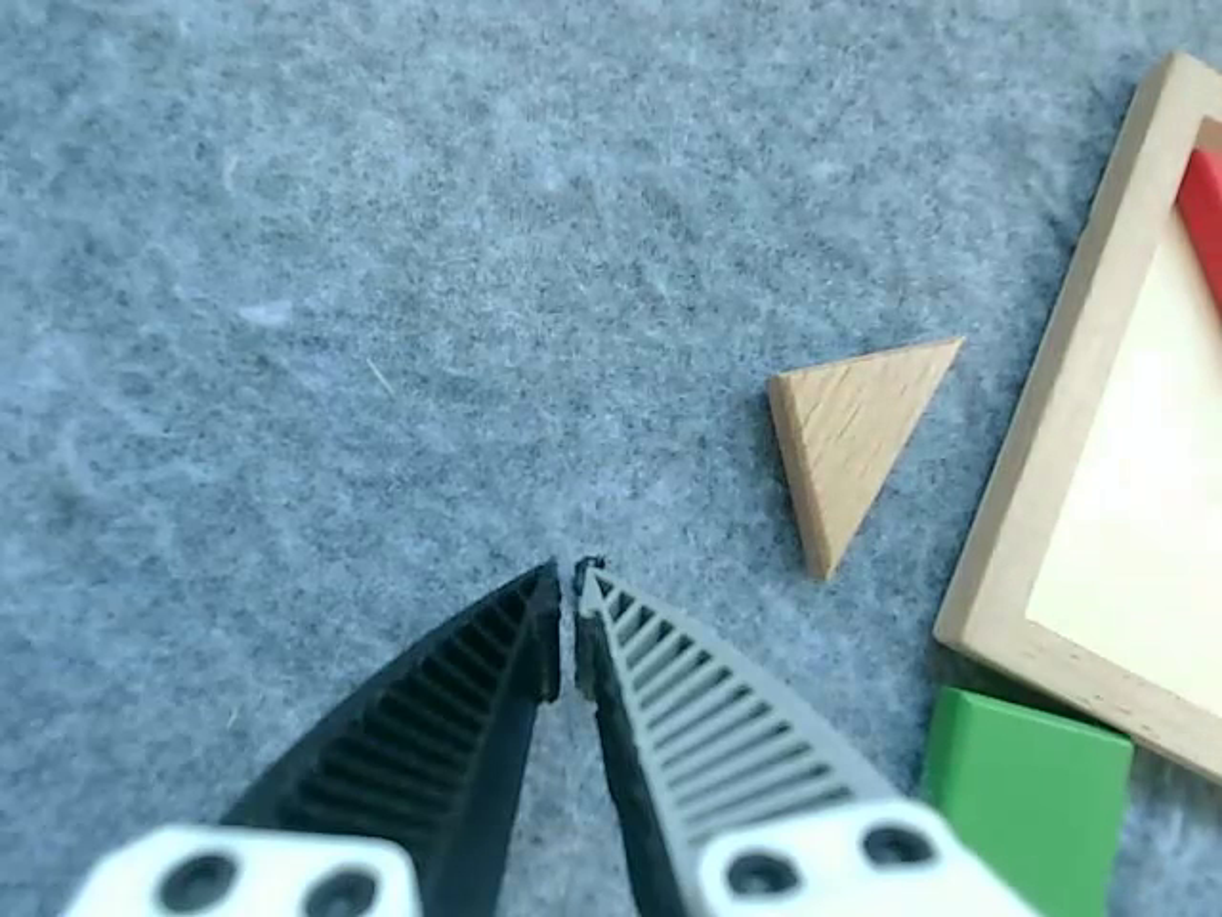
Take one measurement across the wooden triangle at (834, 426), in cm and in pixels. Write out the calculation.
Physical span ≈ 2.3 cm
Edges: (768, 389), (894, 461)
Span in pixels = sqrt((894 - 768)^2 + (461 - 389)^2) = 145 px
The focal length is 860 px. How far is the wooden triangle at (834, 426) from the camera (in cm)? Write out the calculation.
Depth = focal length * physical span / span in pixels = 860 * 2.3 / 145 = 13.6 cm
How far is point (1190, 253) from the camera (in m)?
0.165
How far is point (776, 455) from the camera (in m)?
0.146
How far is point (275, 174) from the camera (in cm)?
13.5
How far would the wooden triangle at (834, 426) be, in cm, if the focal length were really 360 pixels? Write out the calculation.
Depth = focal length * physical span / span in pixels = 360 * 2.3 / 145 = 5.7 cm
